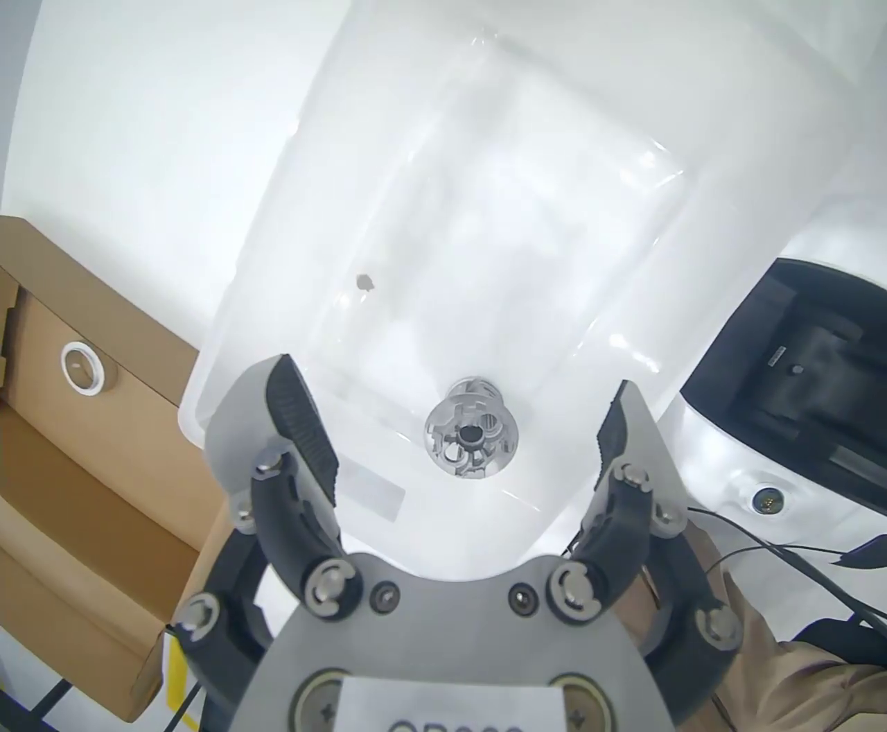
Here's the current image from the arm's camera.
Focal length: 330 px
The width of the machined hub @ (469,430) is 5.1 cm.
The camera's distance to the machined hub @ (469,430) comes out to 18.5 cm.
